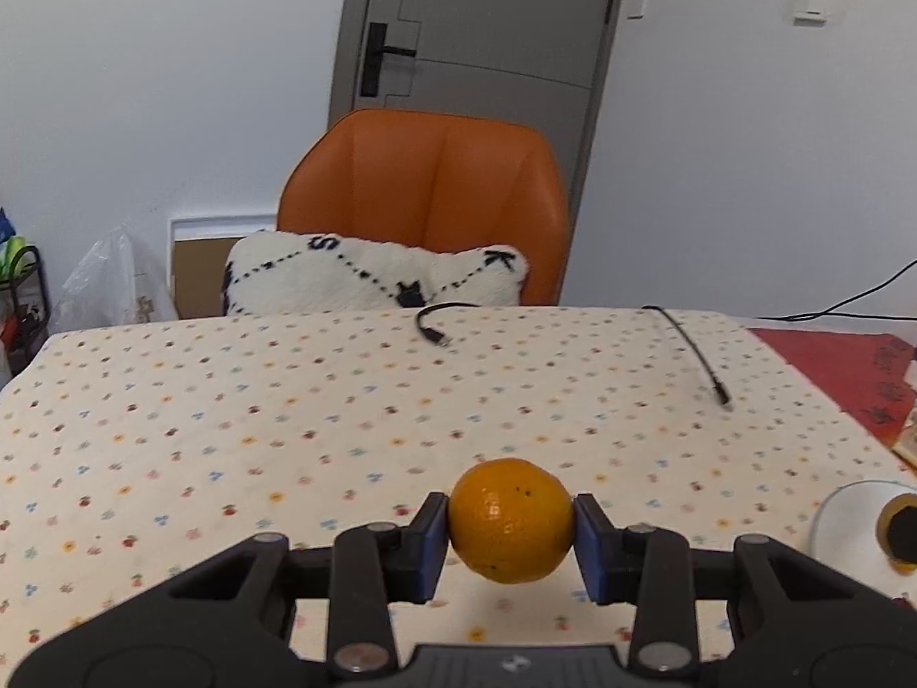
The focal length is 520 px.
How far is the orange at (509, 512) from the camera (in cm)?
14.3
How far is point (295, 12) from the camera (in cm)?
109.4
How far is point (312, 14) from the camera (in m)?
1.12
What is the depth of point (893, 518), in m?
0.13
